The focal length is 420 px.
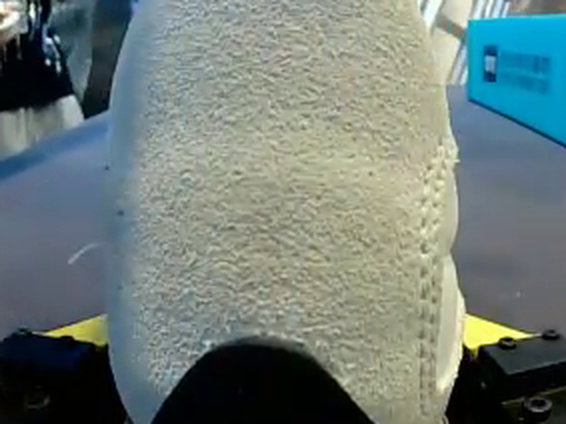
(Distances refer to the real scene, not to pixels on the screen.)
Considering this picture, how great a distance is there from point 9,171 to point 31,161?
38 millimetres

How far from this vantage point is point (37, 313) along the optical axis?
0.170m

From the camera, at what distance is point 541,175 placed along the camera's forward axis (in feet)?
1.006

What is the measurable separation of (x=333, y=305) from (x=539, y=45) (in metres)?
0.495

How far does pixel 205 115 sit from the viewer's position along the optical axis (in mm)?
64

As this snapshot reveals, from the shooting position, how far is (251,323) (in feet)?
0.207

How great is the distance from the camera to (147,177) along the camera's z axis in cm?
6.8

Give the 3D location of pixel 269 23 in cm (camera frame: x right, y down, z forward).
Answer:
(-0.2, -3.0, 6.3)

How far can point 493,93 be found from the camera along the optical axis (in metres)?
0.554

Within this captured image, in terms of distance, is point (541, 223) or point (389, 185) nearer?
point (389, 185)

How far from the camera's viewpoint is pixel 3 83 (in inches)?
32.73

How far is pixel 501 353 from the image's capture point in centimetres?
8.0

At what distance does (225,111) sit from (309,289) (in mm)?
30

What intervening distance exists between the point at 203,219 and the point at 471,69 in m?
0.699

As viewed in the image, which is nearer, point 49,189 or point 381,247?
point 381,247

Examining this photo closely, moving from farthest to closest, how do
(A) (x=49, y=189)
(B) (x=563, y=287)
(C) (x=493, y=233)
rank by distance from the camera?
(A) (x=49, y=189) → (C) (x=493, y=233) → (B) (x=563, y=287)

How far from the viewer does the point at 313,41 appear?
6.3 centimetres

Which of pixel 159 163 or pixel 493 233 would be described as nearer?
pixel 159 163

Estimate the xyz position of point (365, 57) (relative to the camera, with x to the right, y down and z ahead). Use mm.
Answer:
(13, -25, 64)

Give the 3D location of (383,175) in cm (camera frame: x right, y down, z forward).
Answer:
(1.6, -0.6, 6.5)

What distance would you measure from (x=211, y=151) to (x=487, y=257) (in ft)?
0.604

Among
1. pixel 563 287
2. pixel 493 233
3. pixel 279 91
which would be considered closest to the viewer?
pixel 279 91

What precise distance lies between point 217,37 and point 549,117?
0.470 metres
